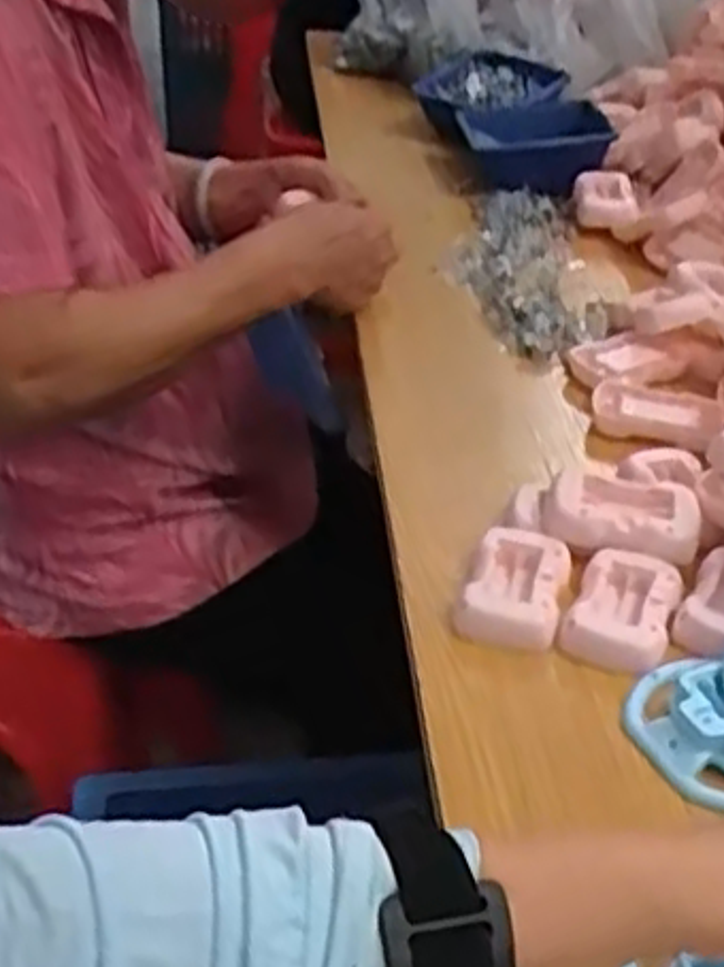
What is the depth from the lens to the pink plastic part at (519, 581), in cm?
63.6
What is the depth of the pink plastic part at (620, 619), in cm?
62.8
